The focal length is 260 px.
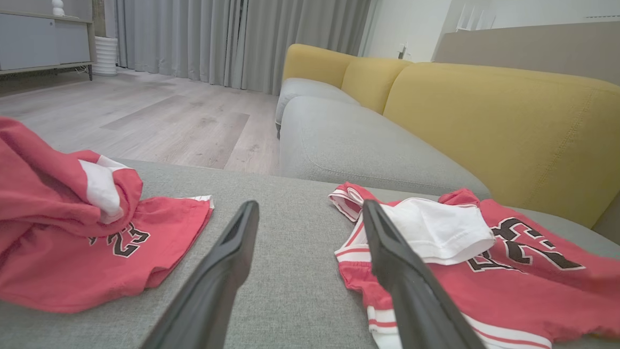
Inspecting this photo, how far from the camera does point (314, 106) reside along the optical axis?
3.884 ft

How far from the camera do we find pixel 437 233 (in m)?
0.277

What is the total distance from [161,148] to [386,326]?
1.403 metres

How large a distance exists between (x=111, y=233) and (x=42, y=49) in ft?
8.053

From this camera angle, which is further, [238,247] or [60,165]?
[60,165]

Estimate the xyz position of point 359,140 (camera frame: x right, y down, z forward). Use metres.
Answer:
(0.144, -0.099, 0.774)

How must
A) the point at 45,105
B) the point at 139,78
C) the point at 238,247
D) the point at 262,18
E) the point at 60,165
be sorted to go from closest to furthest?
the point at 238,247
the point at 60,165
the point at 45,105
the point at 139,78
the point at 262,18

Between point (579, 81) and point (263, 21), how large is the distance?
10.826 feet

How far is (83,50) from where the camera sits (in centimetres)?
215.0

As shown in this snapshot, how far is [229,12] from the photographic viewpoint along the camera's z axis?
10.282 feet

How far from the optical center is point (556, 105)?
0.647m

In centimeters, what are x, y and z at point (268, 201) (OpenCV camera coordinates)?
(-5.3, 3.5, 33.3)

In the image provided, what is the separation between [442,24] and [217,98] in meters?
2.027

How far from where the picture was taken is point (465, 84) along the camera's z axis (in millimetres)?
992

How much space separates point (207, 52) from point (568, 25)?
132.90 inches

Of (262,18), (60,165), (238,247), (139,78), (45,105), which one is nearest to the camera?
(238,247)

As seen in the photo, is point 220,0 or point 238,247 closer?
point 238,247

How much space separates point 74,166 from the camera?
0.195m

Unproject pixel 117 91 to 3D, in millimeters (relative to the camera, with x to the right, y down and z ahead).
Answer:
(-1587, -684, 2122)

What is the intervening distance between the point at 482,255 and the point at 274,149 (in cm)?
143.3

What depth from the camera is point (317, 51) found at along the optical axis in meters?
2.655

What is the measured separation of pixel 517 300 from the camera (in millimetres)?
234
